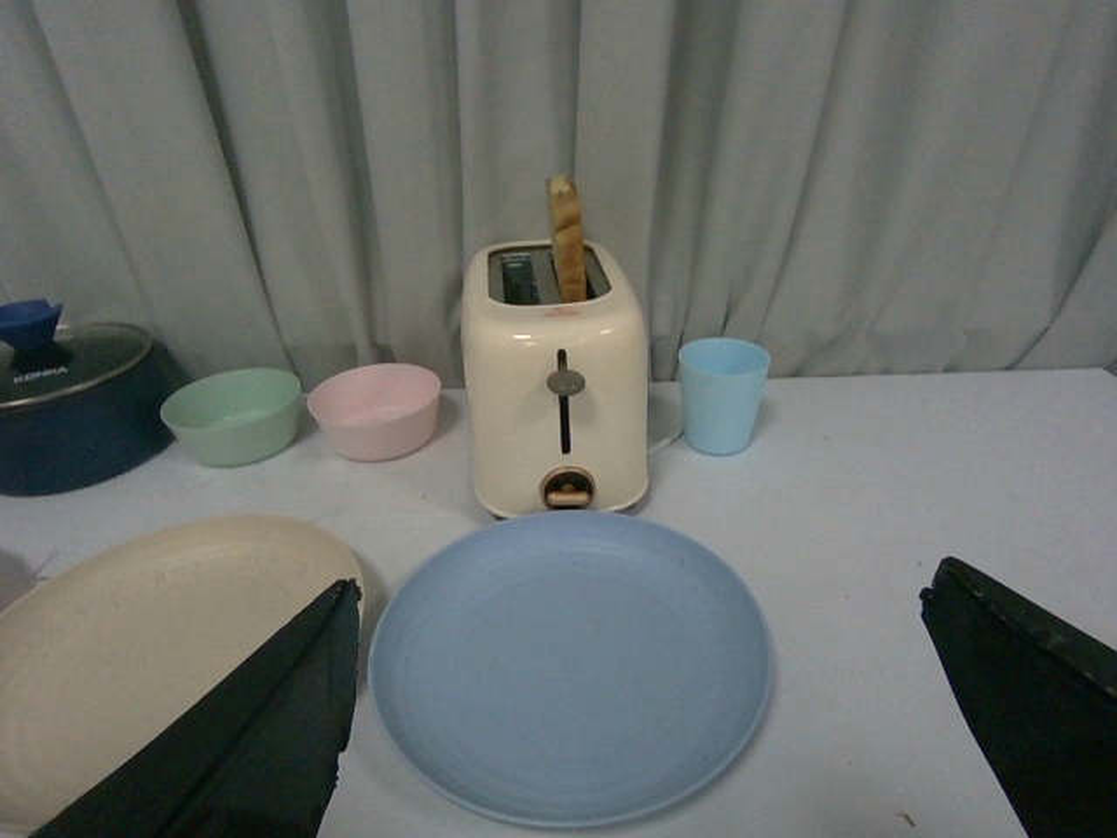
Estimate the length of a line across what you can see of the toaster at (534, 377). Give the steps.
Actual size ~ 12.3 cm
Edges: (466, 382), (647, 371)
Size in pixels = sqrt((647 - 466)**2 + (382 - 371)**2) = 181 px
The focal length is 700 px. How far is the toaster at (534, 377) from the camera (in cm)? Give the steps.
Depth = focal length * actual size / size in pixels = 700 * 12.3 / 181 = 47.6 cm
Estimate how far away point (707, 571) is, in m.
0.443
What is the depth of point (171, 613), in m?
0.446
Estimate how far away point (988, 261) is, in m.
0.643
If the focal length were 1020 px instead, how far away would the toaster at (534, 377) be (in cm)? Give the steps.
Depth = focal length * actual size / size in pixels = 1020 * 12.3 / 181 = 69.3 cm
